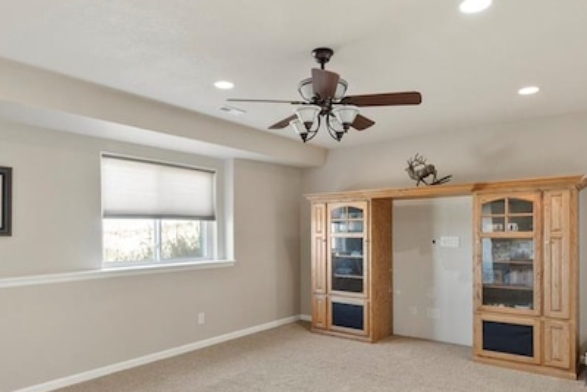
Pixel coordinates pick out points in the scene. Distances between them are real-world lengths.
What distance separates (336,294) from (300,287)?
3.62 feet

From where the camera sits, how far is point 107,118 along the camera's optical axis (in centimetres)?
383

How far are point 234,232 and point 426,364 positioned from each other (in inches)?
113

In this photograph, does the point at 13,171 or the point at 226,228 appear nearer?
the point at 13,171

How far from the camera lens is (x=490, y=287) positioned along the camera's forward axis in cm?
450

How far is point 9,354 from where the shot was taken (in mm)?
3636

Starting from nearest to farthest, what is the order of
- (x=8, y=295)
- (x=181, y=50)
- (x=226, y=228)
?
(x=181, y=50) → (x=8, y=295) → (x=226, y=228)

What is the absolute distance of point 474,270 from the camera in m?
4.55

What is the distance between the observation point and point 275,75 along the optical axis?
11.5ft

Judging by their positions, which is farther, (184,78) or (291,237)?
(291,237)

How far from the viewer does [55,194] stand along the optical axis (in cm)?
408

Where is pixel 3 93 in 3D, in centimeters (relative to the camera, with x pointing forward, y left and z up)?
(319, 206, 72)

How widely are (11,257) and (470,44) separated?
13.2 feet

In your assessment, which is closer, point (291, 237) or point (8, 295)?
point (8, 295)

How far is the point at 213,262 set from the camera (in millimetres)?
5451

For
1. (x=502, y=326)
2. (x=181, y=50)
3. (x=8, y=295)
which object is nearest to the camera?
(x=181, y=50)

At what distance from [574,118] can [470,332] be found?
8.71 ft

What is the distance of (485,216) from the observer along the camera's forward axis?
4.55 metres

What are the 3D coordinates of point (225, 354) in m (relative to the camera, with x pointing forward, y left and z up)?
(4.84, 0.78, -1.82)

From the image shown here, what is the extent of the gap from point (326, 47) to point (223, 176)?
10.4 feet

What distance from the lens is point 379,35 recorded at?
2.82 m

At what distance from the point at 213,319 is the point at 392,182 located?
2953 mm

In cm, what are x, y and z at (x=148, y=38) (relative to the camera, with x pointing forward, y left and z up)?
(285, 91, 99)
